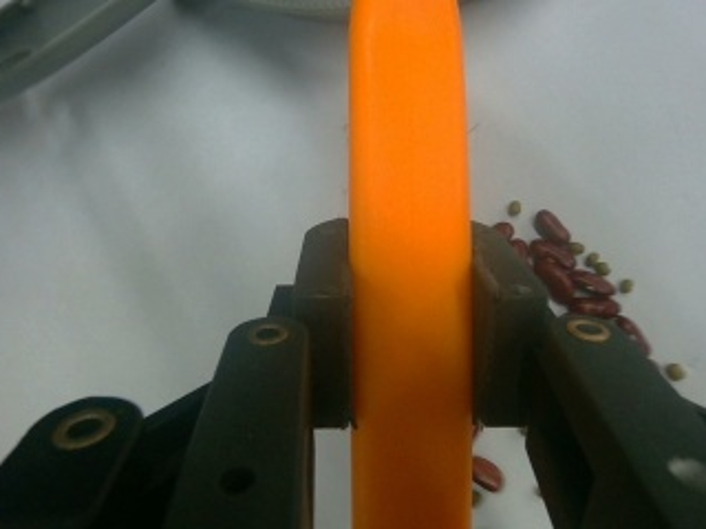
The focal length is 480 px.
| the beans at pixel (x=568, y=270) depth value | 168mm |
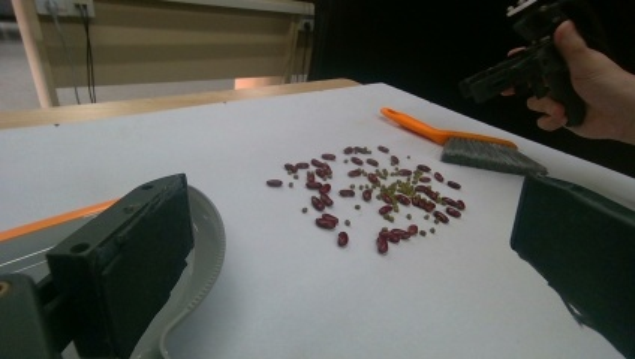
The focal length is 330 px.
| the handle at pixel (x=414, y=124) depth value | 490mm |
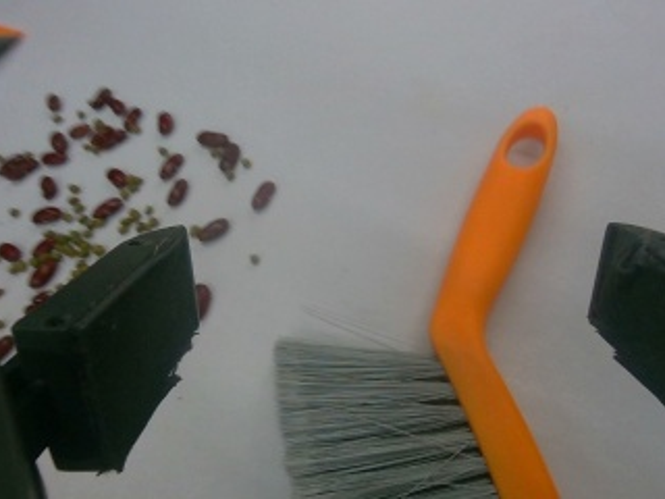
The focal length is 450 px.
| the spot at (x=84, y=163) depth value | 262mm |
